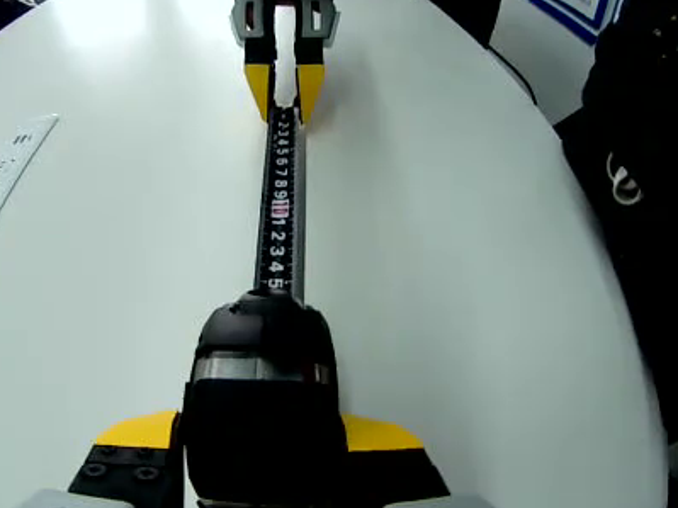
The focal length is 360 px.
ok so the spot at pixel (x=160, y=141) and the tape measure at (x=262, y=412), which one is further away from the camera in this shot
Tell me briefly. The spot at pixel (x=160, y=141) lies farther out.
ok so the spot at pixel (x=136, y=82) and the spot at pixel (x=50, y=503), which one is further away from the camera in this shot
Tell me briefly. The spot at pixel (x=136, y=82) lies farther out.
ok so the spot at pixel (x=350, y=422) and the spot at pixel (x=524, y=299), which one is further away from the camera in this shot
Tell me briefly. The spot at pixel (x=524, y=299) lies farther out.
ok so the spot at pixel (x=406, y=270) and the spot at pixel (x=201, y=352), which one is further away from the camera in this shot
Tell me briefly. The spot at pixel (x=406, y=270) lies farther out.
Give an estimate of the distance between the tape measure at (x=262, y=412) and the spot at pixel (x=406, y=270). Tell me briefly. Somewhere around 151 millimeters.
